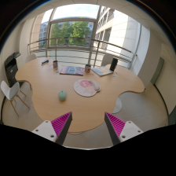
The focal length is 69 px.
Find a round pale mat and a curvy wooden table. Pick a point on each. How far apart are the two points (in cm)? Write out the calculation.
Round pale mat: pixel (84, 87), depth ≈ 61.6 cm
Curvy wooden table: pixel (47, 106), depth ≈ 41.2 cm
Difference in the image plane ≈ 28.7 cm
Depth difference = 61.6 − 41.2 = 20.4 cm
Straight-line distance = √(difference in the image plane² + depth difference²) = √(28.7² + 20.4²) = 35.2 cm
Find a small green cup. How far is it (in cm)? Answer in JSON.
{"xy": [63, 96], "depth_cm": 46.8}
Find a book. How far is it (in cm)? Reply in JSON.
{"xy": [104, 69], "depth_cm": 96.3}
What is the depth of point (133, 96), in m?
1.811
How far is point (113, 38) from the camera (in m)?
1.781
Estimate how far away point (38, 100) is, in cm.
42.7
